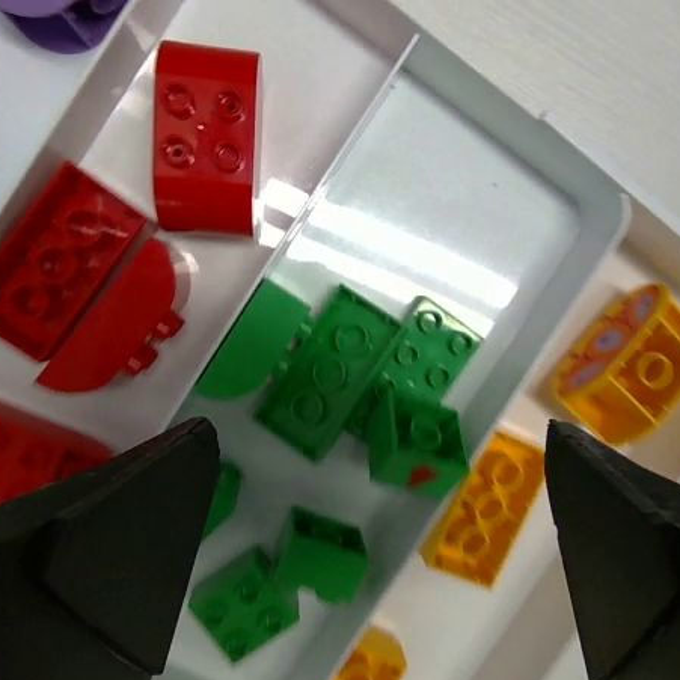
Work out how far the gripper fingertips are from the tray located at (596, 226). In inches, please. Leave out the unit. 5.7
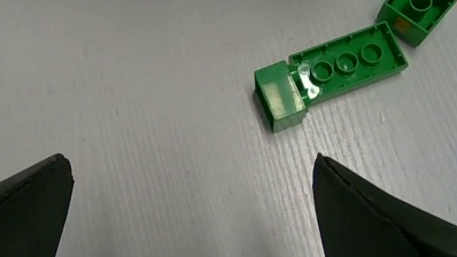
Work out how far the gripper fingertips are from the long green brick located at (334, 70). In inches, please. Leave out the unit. 6.2
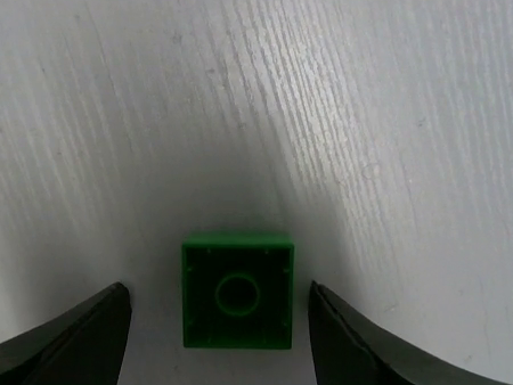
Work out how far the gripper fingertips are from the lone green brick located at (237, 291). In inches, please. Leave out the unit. 0.8
